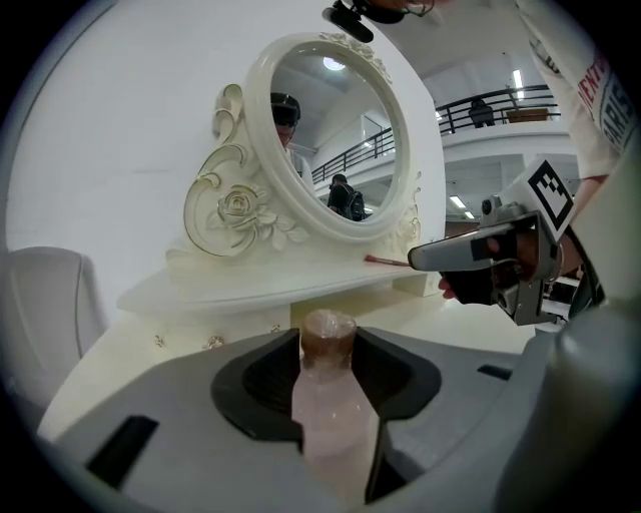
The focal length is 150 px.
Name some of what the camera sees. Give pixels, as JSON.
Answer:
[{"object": "container", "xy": [330, 422]}]

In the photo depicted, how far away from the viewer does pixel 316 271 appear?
30.4 cm

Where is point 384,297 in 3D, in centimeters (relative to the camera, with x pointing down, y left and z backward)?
(11.3, -17.5, -38.9)

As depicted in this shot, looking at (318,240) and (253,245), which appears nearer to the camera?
(253,245)

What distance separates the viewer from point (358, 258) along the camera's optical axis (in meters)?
0.37

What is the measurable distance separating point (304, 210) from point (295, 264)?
0.331 feet

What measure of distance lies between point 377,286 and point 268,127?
0.47m

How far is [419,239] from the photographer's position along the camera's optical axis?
50.1 centimetres

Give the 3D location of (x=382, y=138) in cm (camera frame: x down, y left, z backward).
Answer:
(-291.7, -153.6, -305.9)

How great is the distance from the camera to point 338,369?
0.274ft

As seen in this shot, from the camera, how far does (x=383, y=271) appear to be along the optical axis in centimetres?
28.6

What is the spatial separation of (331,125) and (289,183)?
4839 millimetres

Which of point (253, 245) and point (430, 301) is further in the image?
point (430, 301)

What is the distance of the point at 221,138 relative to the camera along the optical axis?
181mm

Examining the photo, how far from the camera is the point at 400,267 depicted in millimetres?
327

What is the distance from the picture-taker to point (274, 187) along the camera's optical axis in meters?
0.24

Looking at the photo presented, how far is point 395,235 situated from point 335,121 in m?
4.71

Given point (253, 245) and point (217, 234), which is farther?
point (253, 245)
